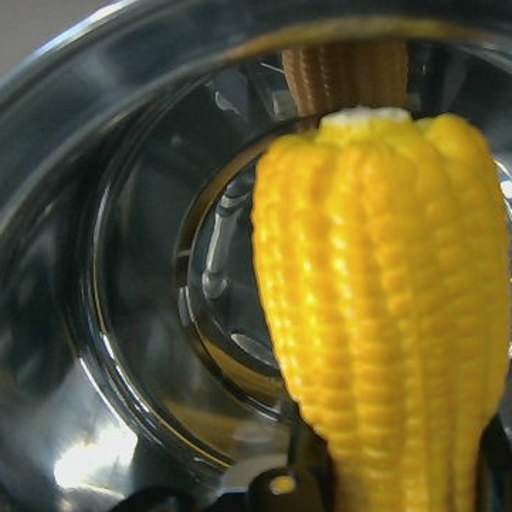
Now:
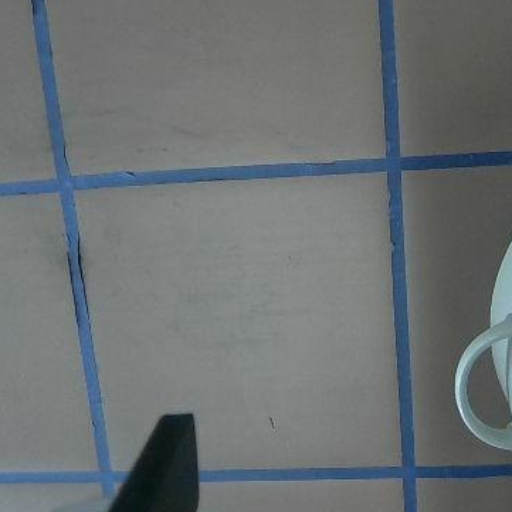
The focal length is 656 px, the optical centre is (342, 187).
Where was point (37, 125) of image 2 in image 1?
out of view
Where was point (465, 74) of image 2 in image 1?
out of view
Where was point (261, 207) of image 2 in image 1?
out of view
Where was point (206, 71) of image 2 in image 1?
out of view
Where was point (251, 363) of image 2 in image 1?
out of view
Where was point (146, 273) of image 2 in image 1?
out of view
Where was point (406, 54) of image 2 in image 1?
out of view
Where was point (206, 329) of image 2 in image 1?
out of view
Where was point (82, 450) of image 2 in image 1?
out of view
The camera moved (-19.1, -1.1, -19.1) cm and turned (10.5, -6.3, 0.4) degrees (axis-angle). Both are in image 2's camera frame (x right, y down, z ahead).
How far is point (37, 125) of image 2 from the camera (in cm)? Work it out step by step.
In image 1: out of view, so can't triangulate
Depth ~ 47.4 cm
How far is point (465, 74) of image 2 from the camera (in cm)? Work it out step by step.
In image 1: out of view, so can't triangulate
Depth ~ 44.6 cm
